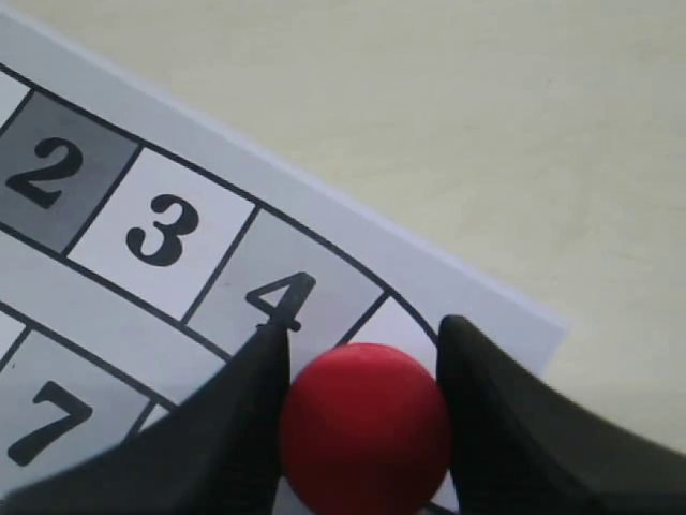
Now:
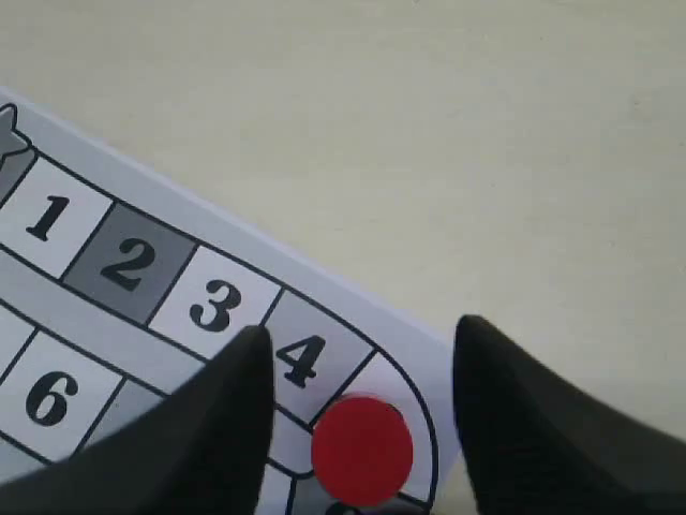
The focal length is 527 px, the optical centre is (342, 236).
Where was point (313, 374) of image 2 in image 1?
[297, 327]
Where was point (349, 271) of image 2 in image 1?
[352, 186]
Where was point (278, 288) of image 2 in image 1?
[251, 206]
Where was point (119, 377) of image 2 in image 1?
[21, 326]
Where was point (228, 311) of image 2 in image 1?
[181, 238]
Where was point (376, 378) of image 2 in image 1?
[385, 331]
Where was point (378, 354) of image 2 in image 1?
[391, 299]
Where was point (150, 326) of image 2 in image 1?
[70, 257]
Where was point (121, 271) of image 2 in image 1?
[35, 182]
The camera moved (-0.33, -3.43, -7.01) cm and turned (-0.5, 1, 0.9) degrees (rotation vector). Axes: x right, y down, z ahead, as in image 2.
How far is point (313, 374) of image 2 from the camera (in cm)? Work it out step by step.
In image 1: (297, 327)
Lens distortion: small
Corrected for the turn = (297, 327) rotated by (0.5, -1, -0.9) degrees = (289, 323)
Disparity in y = 323 - 374 = -51 px
Pixels from centre = 323 - 236 = 87 px
Depth = (focal length * move down - pixels from centre * move ahead) / disparity = (527 * (-3.43) - 87 * (-7.01)) / (-51) = (-1807.61 - (-609.87)) / (-51) = -1197.74 / (-51) = 23.5 cm
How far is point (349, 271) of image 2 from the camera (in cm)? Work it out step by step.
In image 1: (352, 186)
Lens distortion: small
Corrected for the turn = (352, 186) rotated by (0.5, -1, -0.9) degrees = (342, 181)
Disparity in y = 181 - 271 = -90 px
Pixels from centre = 181 - 236 = -55 px
Depth = (focal length * move down - pixels from centre * move ahead) / disparity = (527 * (-3.43) - (-55) * (-7.01)) / (-90) = (-1807.61 - 385.55) / (-90) = -2193.16 / (-90) = 24.4 cm
